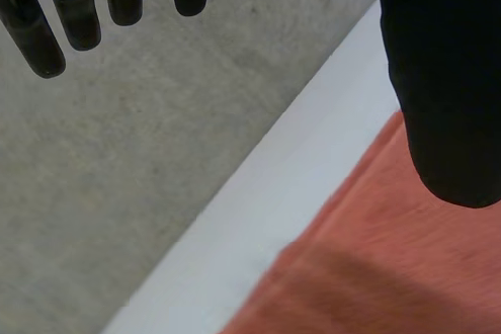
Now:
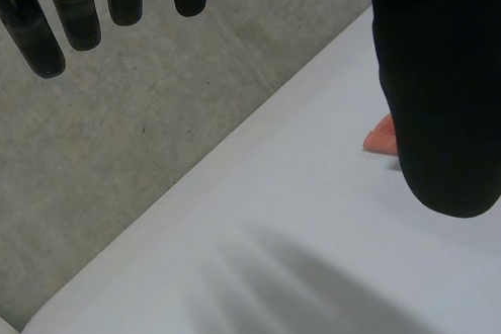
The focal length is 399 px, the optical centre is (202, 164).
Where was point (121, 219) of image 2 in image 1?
[145, 264]
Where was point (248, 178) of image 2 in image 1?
[273, 210]
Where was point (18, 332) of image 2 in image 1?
out of view
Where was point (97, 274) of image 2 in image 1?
[129, 327]
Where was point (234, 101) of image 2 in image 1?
[242, 129]
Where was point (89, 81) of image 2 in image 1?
[95, 130]
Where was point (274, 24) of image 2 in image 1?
[271, 48]
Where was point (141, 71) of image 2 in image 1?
[145, 112]
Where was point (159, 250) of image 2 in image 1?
[192, 297]
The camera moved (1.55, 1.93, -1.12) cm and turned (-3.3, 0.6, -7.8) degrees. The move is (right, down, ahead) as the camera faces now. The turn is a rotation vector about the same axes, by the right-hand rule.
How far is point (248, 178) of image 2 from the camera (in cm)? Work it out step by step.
In image 1: (273, 210)
Lens distortion: small
Without the rotation = (273, 210) rotated by (3.3, -0.6, 7.8) degrees = (263, 196)
Disparity in y = 196 - 178 = 18 px
Pixels from centre = 196 - 164 = 32 px
Depth = (focal length * move down - pixels from centre * move ahead) / disparity = (399 * 1.93 - 32 * (-1.12)) / 18 = (770.07 - (-35.84)) / 18 = 805.91 / 18 = 44.8 cm
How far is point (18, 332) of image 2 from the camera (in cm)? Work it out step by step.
In image 1: out of view, so can't triangulate
Depth by eye ≈ 60.9 cm
